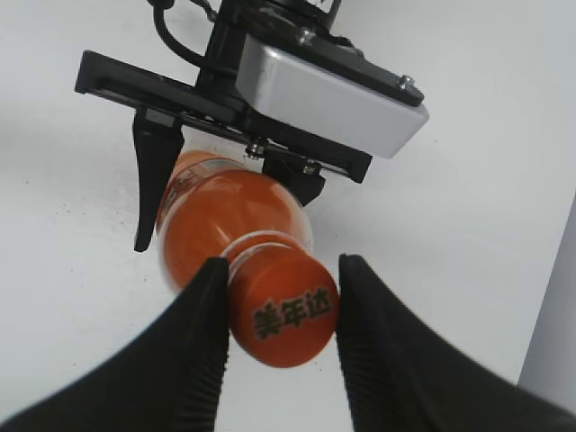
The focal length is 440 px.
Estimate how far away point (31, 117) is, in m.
0.32
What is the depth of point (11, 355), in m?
0.33
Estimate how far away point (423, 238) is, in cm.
41.7
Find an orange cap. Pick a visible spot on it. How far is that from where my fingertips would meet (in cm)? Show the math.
Where the fingertips would meet: at (285, 292), depth ~ 12.1 cm
Orange cap: at (283, 305), depth ~ 11.1 cm
Ahead = object depth - fingertip depth = 11.1 - 12.1 = -1.0 cm
Right of the fingertips ~ -0.1 cm
Down from the fingertips ~ 0.1 cm
Total distance = sqrt(ahead**2 + right**2 + down**2) = sqrt((-1.0)**2 + (-0.1)**2 + 0.1**2) = 1.0 cm
